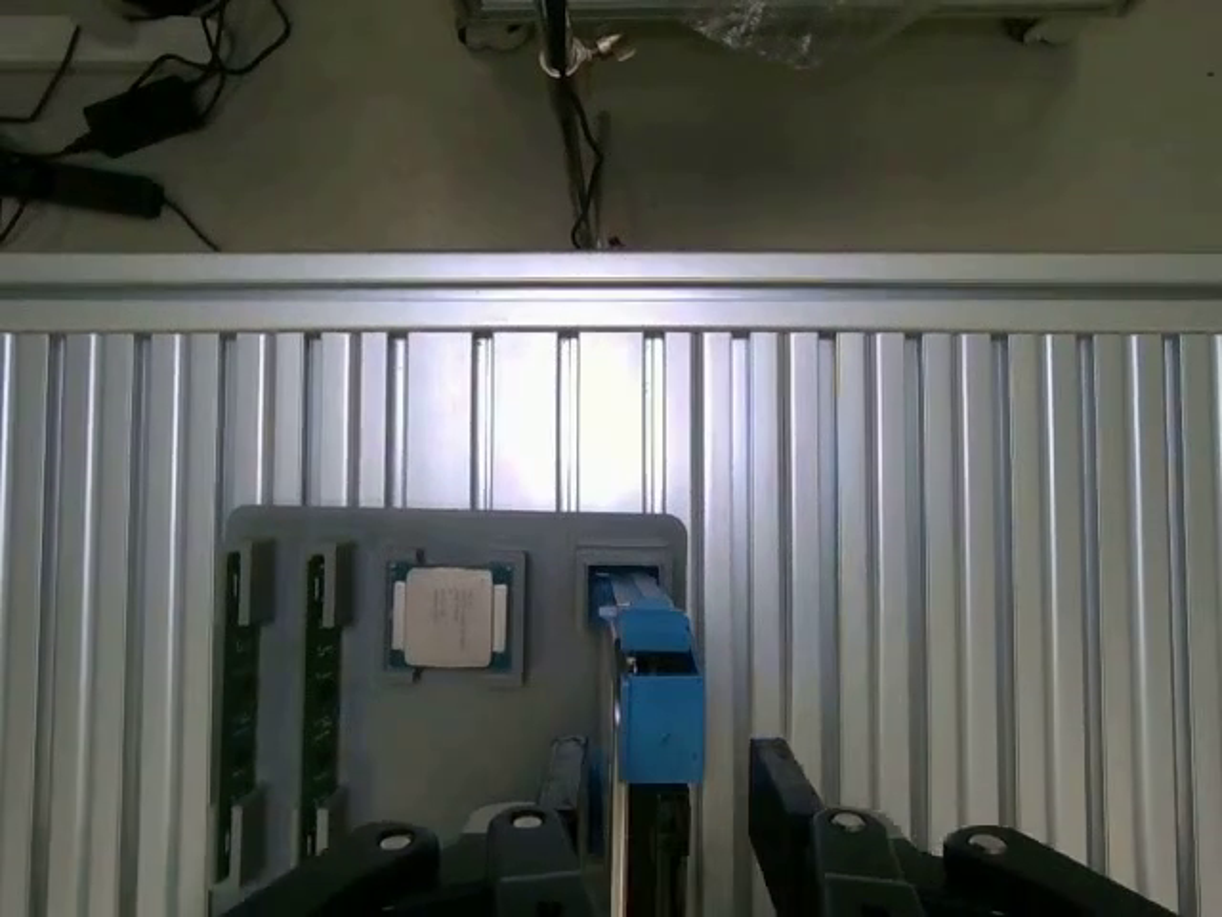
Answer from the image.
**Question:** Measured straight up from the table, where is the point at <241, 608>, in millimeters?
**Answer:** 33

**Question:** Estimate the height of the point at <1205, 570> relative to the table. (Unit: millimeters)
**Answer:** 0

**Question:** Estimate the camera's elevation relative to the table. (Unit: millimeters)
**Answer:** 343

